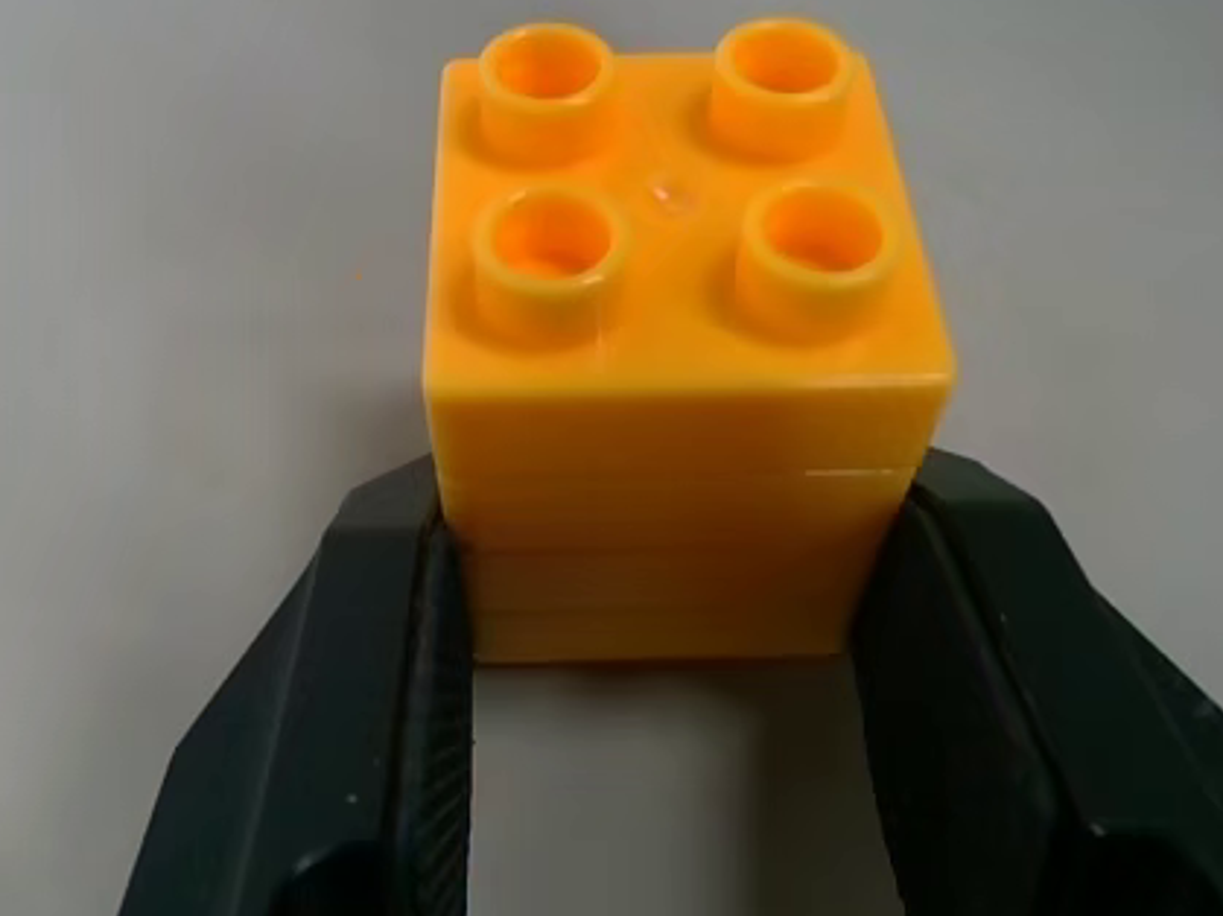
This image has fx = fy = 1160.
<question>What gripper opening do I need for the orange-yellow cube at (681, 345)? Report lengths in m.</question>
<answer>0.033 meters, roughly.</answer>
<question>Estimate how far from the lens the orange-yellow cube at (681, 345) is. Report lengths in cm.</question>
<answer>Around 7.1 centimeters.</answer>
